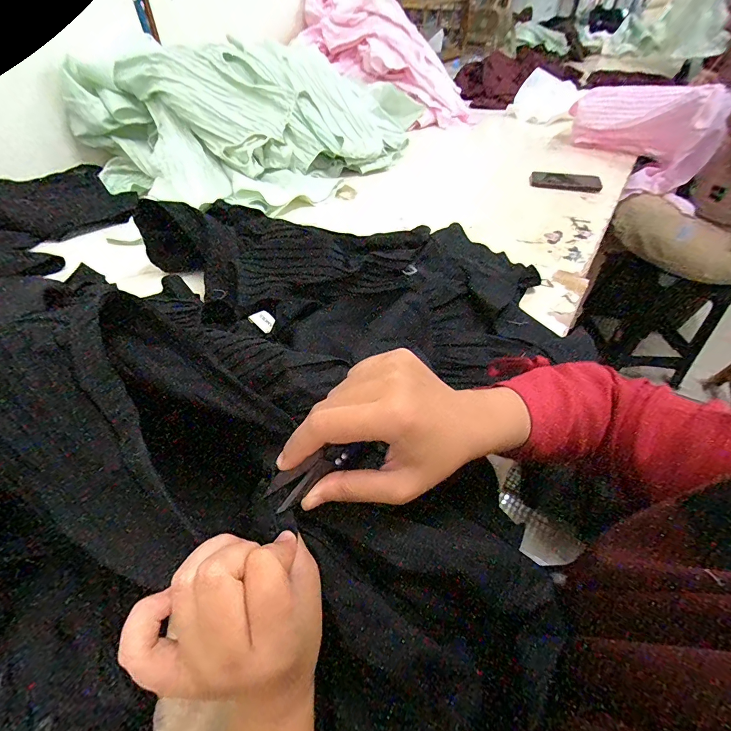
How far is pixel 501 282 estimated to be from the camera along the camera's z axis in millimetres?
618

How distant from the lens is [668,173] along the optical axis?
1066 mm

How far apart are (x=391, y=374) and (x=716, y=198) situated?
1343mm

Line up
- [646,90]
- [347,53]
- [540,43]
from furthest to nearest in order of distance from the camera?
1. [540,43]
2. [347,53]
3. [646,90]

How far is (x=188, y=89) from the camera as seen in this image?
0.836 metres

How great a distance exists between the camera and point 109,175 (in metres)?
0.877

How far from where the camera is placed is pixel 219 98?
0.845 m

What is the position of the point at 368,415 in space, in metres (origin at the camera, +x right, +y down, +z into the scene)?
(0.002, 0.025, 0.189)

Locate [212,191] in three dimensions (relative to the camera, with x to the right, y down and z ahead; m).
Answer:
(-0.331, -0.376, 0.806)

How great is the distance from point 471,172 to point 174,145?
99.3cm

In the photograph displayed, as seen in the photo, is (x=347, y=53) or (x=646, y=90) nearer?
(x=646, y=90)

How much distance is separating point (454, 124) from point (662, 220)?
0.733 metres

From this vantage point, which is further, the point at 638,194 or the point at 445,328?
the point at 638,194

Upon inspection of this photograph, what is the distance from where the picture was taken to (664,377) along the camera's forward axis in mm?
1517

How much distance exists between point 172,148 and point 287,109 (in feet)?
0.914

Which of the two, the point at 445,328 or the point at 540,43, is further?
the point at 540,43

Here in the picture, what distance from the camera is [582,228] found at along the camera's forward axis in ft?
2.622

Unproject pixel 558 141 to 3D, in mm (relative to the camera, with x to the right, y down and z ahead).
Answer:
(630, -729, 1216)

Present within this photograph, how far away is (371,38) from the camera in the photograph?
114.7cm

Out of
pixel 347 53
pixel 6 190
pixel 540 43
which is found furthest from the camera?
pixel 540 43

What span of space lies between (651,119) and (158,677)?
1.444 meters

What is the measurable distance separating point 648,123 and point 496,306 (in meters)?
0.921

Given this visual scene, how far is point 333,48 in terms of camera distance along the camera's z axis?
48.90 inches
